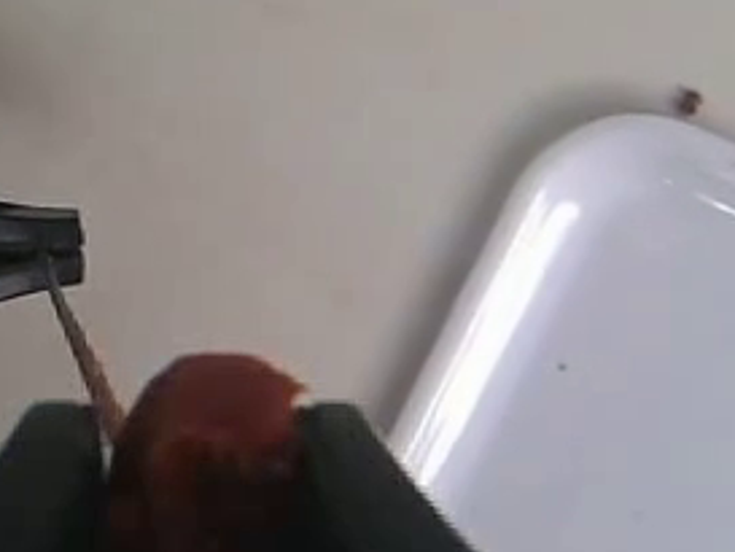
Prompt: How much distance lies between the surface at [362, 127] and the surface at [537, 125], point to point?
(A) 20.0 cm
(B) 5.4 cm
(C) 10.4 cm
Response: (B) 5.4 cm

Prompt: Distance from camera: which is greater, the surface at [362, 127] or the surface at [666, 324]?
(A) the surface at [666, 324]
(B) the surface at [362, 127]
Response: (B) the surface at [362, 127]

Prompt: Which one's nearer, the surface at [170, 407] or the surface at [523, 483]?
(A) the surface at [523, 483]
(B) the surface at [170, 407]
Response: (B) the surface at [170, 407]

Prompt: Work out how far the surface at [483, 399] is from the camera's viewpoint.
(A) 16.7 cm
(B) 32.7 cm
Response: (B) 32.7 cm

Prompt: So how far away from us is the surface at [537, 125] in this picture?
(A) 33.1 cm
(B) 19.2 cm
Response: (A) 33.1 cm

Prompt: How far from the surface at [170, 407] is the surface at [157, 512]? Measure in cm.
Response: 0.9 cm.

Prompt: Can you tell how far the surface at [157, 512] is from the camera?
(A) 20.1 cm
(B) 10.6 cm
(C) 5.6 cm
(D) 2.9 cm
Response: (B) 10.6 cm

